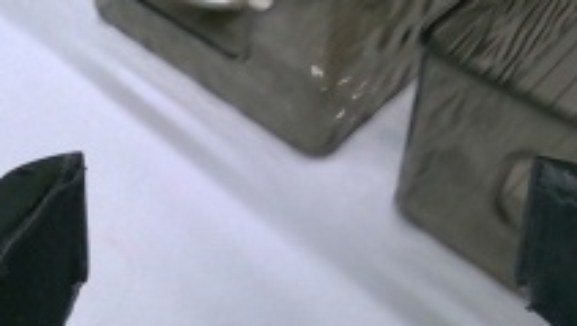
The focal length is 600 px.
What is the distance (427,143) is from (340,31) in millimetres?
45

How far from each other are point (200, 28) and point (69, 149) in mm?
73

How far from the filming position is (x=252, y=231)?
21.1 centimetres

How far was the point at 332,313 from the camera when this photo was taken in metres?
0.192

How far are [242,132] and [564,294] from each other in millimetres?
163

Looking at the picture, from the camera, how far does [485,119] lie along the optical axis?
0.161 meters

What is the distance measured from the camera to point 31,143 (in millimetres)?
239

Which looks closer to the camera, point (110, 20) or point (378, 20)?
point (378, 20)

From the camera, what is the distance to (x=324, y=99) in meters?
0.211

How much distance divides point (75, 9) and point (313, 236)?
0.589 feet

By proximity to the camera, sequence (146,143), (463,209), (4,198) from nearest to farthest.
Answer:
1. (4,198)
2. (463,209)
3. (146,143)

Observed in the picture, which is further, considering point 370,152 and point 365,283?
point 370,152

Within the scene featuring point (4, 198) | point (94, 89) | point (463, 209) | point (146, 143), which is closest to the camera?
point (4, 198)

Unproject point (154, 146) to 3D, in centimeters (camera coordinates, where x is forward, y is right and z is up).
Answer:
(23.6, -5.4, 0.7)

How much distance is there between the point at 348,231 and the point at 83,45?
0.521 ft

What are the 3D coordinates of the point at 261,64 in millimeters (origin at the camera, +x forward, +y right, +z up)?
(216, -10, 36)

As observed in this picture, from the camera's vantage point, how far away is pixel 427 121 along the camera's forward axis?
0.580 ft

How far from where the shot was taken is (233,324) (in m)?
0.190

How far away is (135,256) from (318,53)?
0.094 m

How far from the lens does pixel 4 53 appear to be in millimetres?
276

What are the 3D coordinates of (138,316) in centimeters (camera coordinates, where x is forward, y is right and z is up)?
(19.2, -4.9, -5.0)

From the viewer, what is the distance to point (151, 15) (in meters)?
0.245

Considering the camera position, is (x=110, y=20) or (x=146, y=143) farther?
(x=110, y=20)
